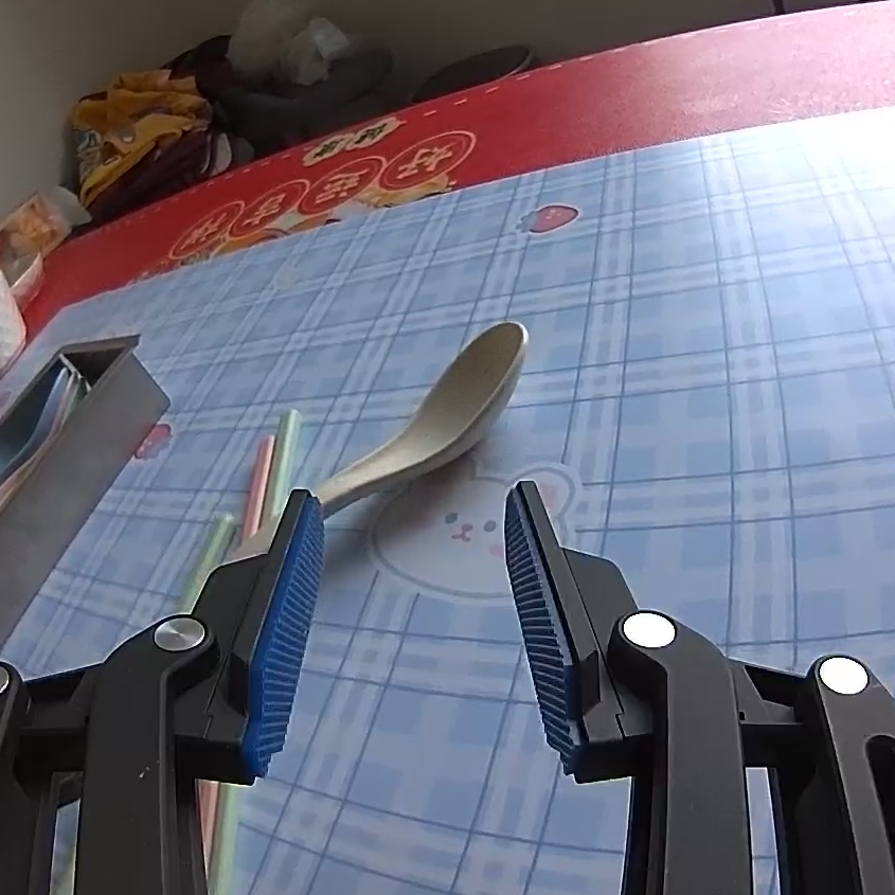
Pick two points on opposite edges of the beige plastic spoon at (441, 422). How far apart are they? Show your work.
Actual size ≈ 7.3 cm
Edges: (360, 499), (527, 341)
Size in pixels = √((527 - 360)² + (499 - 341)²) = 230 px
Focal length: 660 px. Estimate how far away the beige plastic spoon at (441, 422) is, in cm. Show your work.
Depth = focal length · actual size / size in pixels = 660 · 7.3 / 230 = 20.9 cm
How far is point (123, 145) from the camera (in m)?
0.93
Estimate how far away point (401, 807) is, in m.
0.13
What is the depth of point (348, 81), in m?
1.07
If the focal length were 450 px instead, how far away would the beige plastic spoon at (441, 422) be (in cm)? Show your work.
Depth = focal length · actual size / size in pixels = 450 · 7.3 / 230 = 14.3 cm
